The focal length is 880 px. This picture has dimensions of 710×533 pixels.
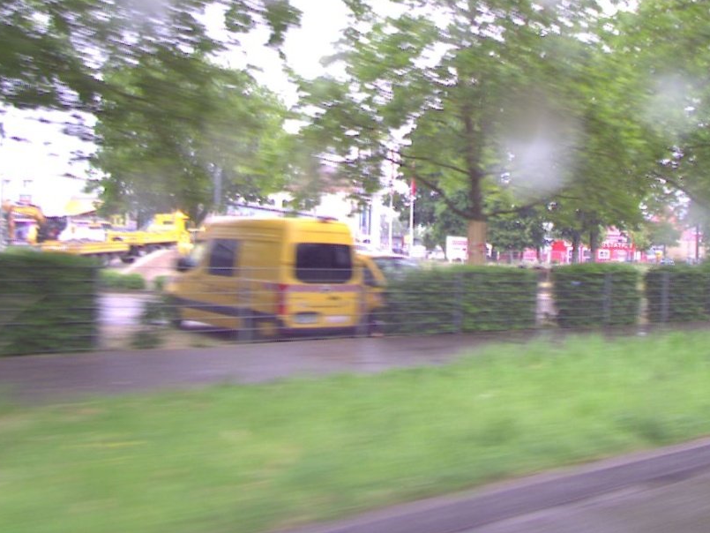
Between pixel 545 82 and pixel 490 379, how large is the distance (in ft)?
31.4

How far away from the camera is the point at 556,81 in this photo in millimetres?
17885

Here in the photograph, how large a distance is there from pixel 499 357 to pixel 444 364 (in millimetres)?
816

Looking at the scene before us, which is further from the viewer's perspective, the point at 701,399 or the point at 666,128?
the point at 666,128

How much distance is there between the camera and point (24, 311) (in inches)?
505

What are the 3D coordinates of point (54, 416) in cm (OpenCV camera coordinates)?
(-274, 132, 812)

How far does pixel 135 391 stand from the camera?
9.60m

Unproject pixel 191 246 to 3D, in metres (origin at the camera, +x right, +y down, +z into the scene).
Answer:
(-3.69, -0.43, 20.04)

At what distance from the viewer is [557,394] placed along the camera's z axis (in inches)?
369

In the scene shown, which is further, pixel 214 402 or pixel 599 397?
pixel 214 402

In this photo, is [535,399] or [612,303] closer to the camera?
[535,399]

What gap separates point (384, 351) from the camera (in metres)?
14.1

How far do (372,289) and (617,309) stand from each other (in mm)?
7157

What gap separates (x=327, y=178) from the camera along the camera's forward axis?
22.4 metres

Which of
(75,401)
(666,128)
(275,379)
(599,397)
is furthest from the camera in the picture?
(666,128)

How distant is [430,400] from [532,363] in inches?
106

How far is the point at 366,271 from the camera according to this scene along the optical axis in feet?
54.2

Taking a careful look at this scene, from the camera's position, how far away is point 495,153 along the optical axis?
2704 centimetres

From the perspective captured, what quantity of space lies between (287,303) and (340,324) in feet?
3.76

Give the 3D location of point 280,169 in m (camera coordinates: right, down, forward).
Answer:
(-1.91, -2.38, 22.54)

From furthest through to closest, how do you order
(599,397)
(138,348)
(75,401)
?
(138,348)
(75,401)
(599,397)

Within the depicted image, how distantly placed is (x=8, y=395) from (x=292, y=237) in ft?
26.4

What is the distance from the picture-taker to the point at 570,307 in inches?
819
